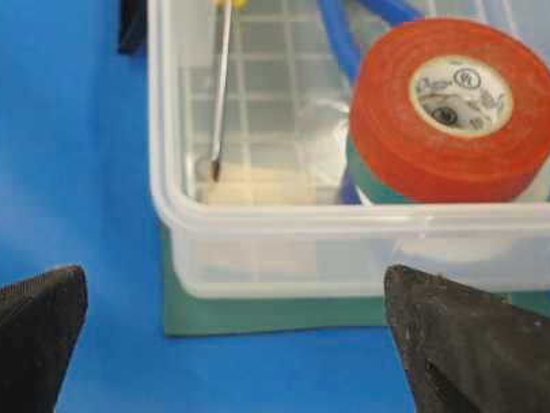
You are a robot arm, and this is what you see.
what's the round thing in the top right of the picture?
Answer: a roll of tape
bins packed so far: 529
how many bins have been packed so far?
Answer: 529 bins
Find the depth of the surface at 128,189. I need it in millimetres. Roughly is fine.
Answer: Roughly 386 mm.
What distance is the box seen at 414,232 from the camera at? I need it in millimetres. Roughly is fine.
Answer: It's 308 mm away.
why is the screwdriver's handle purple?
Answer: it isn't purple, the bit of handle you can see is yellow.
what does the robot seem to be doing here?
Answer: handling a bin of tools
